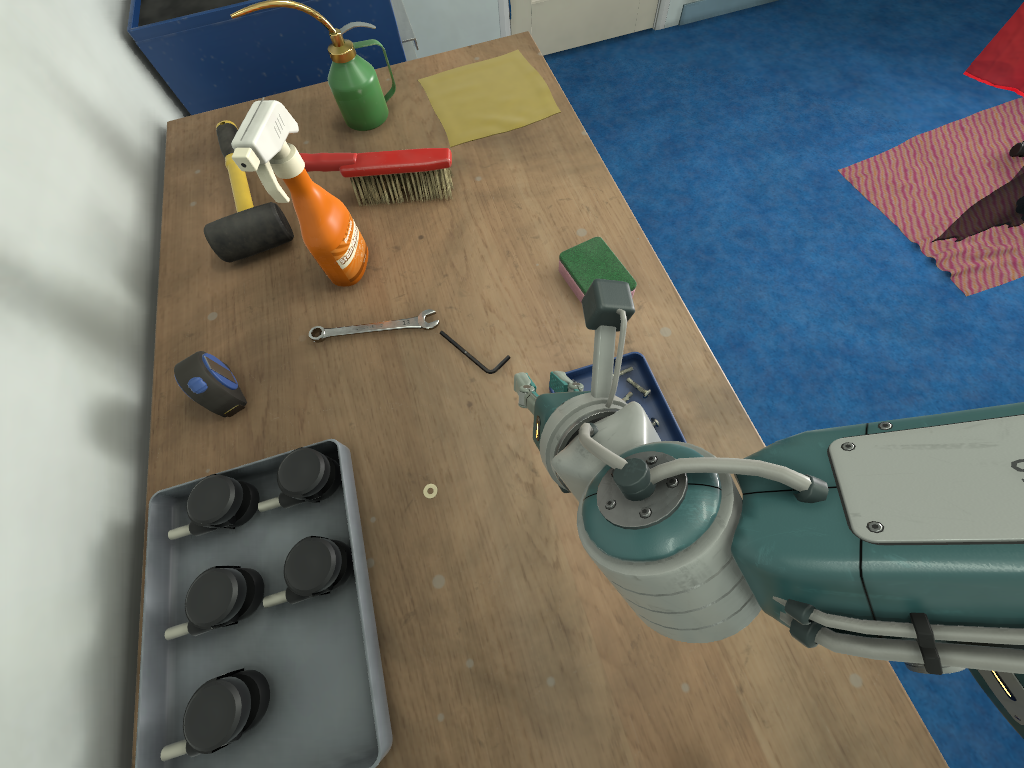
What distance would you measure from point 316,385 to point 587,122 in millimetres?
2009

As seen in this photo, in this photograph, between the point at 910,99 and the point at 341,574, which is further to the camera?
the point at 910,99

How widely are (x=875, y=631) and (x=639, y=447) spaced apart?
0.101 m

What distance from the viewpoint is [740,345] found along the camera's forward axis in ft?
4.881

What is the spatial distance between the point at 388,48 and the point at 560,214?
601 millimetres

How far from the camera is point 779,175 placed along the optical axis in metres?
1.791

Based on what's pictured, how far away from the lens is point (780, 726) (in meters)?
0.374

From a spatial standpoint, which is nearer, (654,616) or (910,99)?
(654,616)

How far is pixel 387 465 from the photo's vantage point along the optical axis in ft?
1.609

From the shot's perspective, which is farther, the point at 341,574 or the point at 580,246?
the point at 580,246

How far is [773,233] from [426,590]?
6.095ft

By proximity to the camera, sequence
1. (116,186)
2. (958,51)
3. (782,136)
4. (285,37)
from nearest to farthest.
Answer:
(116,186)
(285,37)
(782,136)
(958,51)

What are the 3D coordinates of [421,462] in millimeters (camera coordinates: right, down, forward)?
(-105, 91, 489)

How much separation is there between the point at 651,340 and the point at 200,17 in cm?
96.5

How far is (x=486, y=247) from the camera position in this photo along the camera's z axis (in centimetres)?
61.0

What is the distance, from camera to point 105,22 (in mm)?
710

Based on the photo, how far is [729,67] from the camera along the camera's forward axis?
2.093 meters

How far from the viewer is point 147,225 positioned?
66.1 centimetres

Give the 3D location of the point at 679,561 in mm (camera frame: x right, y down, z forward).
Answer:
(63, 66, 158)

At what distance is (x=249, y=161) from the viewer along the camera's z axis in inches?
15.38

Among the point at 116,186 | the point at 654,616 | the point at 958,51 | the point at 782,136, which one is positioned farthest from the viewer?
the point at 958,51

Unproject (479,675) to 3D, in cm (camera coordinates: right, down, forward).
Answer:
(-3.1, 27.8, 40.3)

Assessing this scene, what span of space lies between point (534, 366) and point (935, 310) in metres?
1.777
